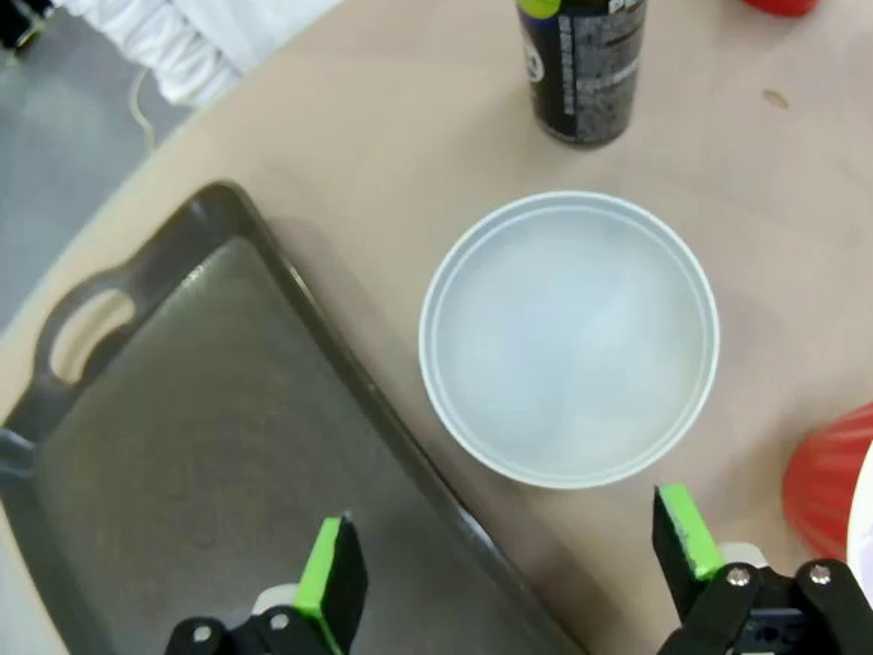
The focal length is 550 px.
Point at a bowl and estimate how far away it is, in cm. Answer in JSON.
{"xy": [569, 332], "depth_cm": 24.1}
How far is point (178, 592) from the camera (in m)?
0.242
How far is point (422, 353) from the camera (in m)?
0.202
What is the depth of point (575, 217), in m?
0.213
